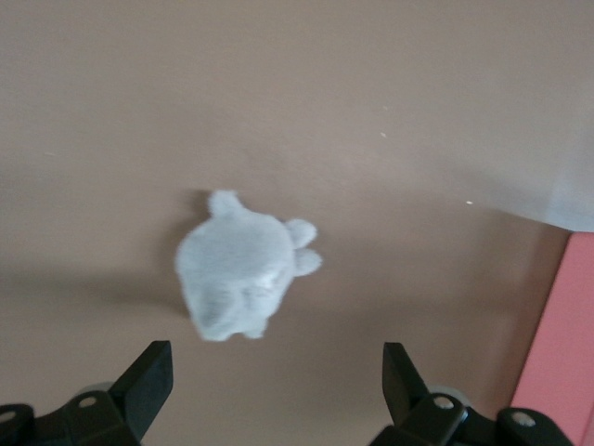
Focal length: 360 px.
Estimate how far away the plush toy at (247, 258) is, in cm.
24.5
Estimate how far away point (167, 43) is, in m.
0.26
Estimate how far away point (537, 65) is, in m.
0.40
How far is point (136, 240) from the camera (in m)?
0.27
